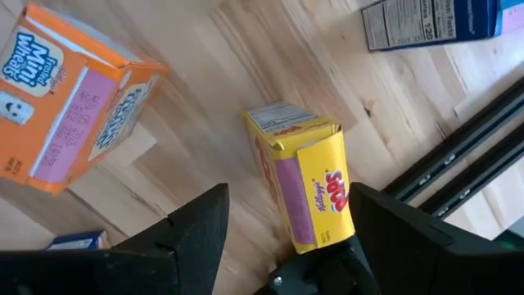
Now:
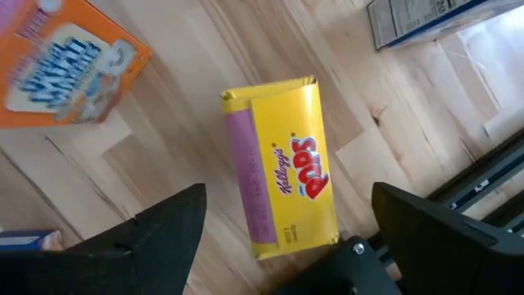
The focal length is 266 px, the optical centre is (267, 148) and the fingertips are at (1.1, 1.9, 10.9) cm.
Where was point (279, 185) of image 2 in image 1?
[317, 206]
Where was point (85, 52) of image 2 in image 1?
[132, 97]
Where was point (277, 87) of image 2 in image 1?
[314, 135]
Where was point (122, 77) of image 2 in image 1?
[147, 98]
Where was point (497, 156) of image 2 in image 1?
[463, 133]
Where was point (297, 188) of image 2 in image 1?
[329, 206]
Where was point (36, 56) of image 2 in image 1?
[109, 118]
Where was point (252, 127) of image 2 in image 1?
[298, 170]
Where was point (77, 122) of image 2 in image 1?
[117, 146]
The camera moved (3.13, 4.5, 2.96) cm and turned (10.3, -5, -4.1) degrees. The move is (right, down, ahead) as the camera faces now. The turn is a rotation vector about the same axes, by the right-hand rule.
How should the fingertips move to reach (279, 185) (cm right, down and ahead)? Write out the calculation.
Same point in image 1: (317, 206)
Lens distortion: small
Without the rotation = (317, 206) rotated by (-10.3, 5, 4.1) degrees = (339, 265)
Disparity in y = 265 − 185 = 80 px
Pixels from centre = 265 − 148 = 117 px
Depth = (focal length × move down − pixels from centre × move ahead) ÷ disparity = (266 × 4.5 − 117 × 2.96) ÷ 80 = (1197 − 346.32) ÷ 80 = 850.68 ÷ 80 = 10.6 cm
Right of the camera = (x − centre x) × depth ÷ focal length = (279 − 267) × 10.6 ÷ 266 = 0.5 cm
Down from the camera = (y − centre y) × depth ÷ focal length = (185 − 148) × 10.6 ÷ 266 = 1.5 cm
Offset = (right, down, depth) − fingertips = (0.5, 1.5, 10.6) − (1.1, 1.9, 10.9) = (-0.6, -0.4, -0.3) cm
Between the fingers? yes
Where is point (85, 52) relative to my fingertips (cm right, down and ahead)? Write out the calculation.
Same point in image 1: (132, 97)
Lens distortion: small
Without the rotation = (132, 97) rotated by (-10.3, 5, 4.1) degrees = (164, 138)
Disparity in y = 138 − 52 = 86 px
Pixels from centre = 138 − 148 = -10 px
Depth = (focal length × move down − pixels from centre × move ahead) ÷ disparity = (266 × 4.5 − (-10) × 2.96) ÷ 86 = (1197 − (-29.6)) ÷ 86 = 1226.6 ÷ 86 = 14.3 cm
Right of the camera = (x − centre x) × depth ÷ focal length = (85 − 267) × 14.3 ÷ 266 = -9.8 cm
Down from the camera = (y − centre y) × depth ÷ focal length = (52 − 148) × 14.3 ÷ 266 = -5.2 cm
Offset = (right, down, depth) − fingertips = (-9.8, -5.2, 14.3) − (1.1, 1.9, 10.9) = (-10.9, -7.1, 3.4) cm
Between the fingers? no
